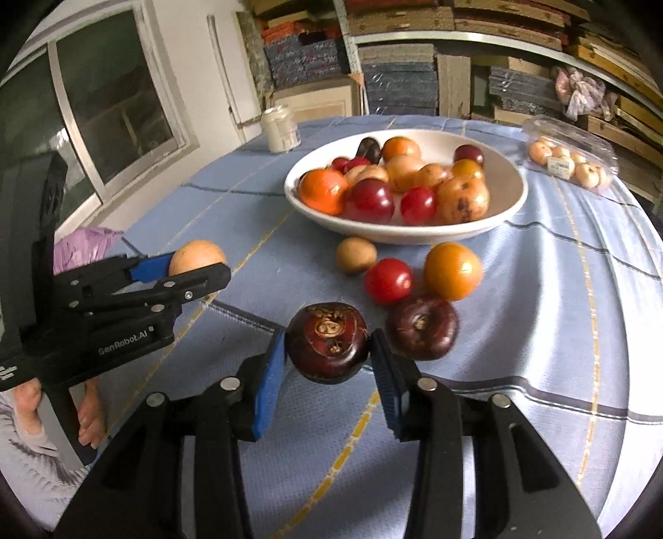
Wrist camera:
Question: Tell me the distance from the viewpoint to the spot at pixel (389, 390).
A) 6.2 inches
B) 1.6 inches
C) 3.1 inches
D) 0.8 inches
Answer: C

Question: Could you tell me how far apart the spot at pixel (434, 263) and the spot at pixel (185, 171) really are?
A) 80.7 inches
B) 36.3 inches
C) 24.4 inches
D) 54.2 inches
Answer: D

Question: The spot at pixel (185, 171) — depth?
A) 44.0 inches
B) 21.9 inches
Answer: A

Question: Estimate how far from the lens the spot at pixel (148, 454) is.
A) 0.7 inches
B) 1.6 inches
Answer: B

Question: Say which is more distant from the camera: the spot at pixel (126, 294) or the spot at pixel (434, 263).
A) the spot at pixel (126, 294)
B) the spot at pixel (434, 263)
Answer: B

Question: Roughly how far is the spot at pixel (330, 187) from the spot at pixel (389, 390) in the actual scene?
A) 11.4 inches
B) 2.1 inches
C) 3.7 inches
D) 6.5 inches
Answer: D

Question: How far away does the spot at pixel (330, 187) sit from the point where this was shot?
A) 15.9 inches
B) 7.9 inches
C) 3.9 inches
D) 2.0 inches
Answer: B

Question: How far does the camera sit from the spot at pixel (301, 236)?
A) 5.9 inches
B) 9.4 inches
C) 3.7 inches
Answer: B

